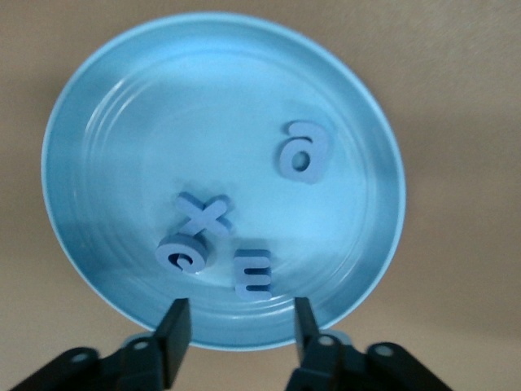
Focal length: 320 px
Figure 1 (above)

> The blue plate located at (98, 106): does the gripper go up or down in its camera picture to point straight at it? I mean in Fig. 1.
up
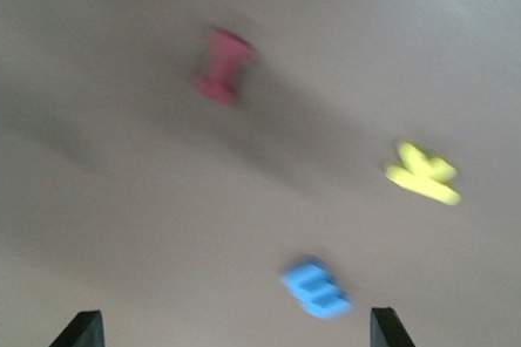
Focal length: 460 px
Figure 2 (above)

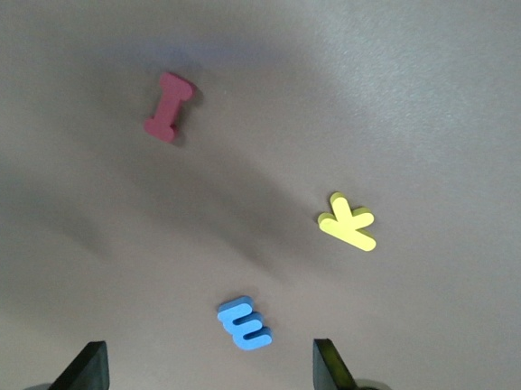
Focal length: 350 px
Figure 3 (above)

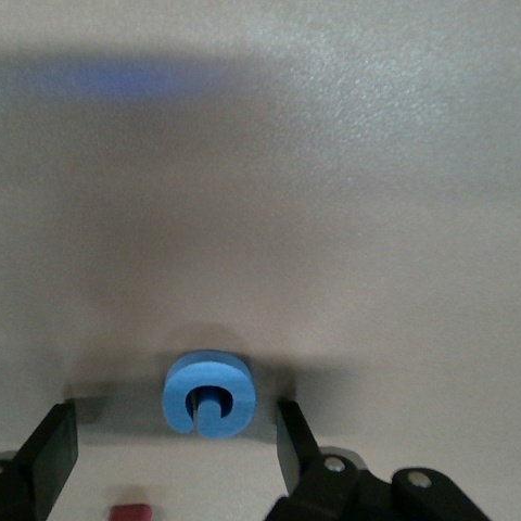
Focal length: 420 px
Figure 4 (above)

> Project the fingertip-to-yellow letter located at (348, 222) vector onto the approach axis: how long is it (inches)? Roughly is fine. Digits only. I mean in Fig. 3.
1
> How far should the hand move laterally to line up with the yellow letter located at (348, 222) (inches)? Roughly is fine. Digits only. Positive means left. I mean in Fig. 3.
-3
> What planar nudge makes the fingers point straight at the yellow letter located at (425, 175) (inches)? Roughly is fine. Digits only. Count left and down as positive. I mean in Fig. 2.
(-4, -2)
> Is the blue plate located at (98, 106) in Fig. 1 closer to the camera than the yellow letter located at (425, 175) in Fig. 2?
yes
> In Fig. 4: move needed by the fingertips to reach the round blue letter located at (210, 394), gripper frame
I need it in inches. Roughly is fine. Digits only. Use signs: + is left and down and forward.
(+0, -1, -1)
